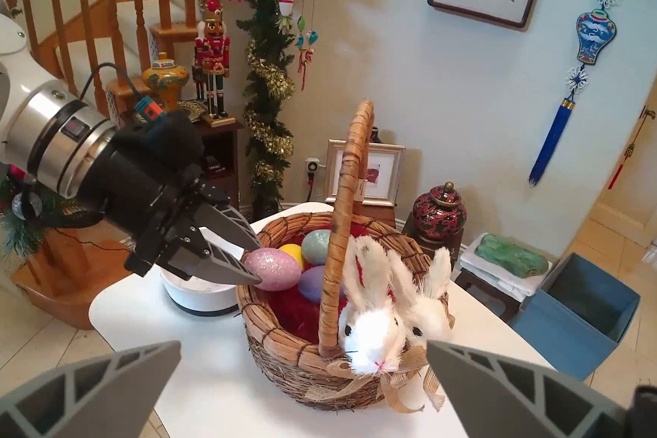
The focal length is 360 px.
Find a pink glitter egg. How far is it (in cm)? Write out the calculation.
Pixel: (275, 270)
Opposite edges: (266, 247), (281, 290)
Apparent size = √((281 − 266)² + (290 − 247)²) = 46 px
Real size ≈ 4.3 cm
Distance from the camera = focal length × real size / apparent size = 360 × 4.3 / 46 = 33.7 cm
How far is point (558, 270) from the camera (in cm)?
138.5
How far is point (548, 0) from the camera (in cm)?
104.1
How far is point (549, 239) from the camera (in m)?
1.421
